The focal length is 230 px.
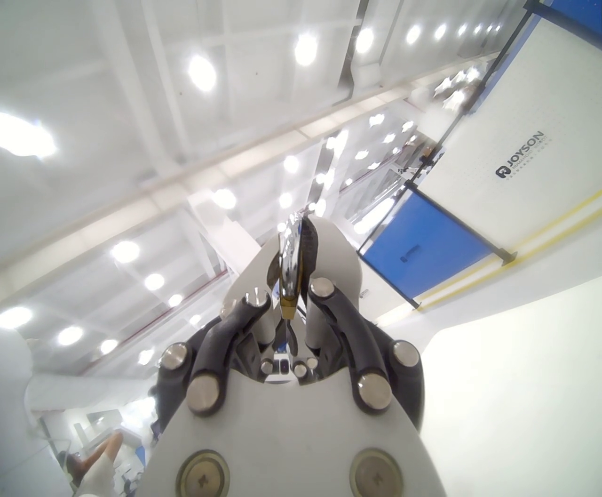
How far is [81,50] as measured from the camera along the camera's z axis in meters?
1.634

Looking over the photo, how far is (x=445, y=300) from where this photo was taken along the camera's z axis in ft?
8.214

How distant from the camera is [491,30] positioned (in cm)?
478.4

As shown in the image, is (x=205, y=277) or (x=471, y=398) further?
(x=205, y=277)

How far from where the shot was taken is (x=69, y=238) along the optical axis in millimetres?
2192

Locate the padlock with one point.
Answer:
(288, 277)

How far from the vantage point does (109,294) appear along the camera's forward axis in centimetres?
338.0

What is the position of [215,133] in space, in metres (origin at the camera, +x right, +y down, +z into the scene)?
(-1.022, -1.389, 2.882)

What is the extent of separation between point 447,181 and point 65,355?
5.912 m

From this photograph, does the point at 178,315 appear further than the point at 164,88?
Yes

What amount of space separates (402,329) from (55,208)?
429.1cm

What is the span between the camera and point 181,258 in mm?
3916

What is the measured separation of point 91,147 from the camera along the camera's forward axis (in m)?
2.123

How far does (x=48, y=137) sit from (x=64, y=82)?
0.513m

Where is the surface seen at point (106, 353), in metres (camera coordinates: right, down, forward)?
(-3.623, 2.150, 4.188)

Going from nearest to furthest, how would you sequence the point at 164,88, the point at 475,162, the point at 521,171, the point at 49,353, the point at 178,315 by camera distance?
the point at 521,171
the point at 475,162
the point at 164,88
the point at 49,353
the point at 178,315

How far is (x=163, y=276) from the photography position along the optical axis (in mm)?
3911

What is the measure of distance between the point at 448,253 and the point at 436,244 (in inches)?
6.38
